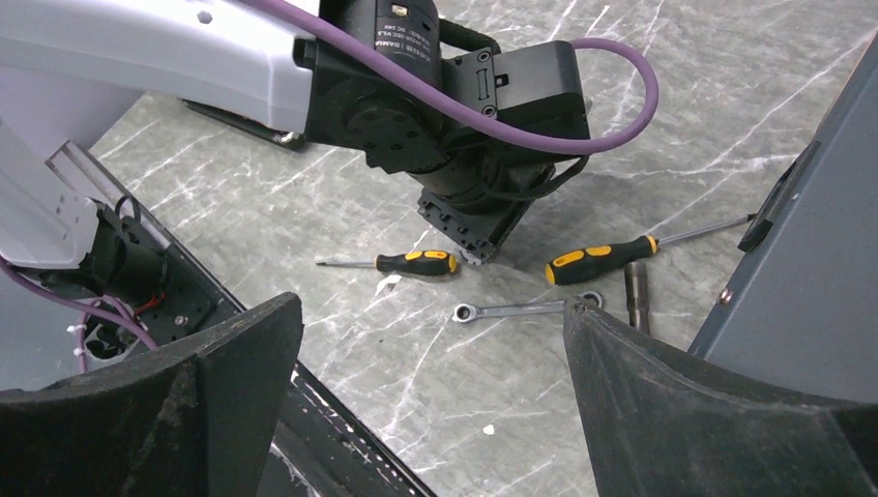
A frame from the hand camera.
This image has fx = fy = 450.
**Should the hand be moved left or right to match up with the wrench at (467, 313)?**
right

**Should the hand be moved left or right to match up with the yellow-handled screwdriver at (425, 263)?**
left

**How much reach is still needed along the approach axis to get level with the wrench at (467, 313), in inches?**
6.1 inches

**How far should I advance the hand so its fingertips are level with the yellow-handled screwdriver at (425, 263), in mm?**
193 millimeters

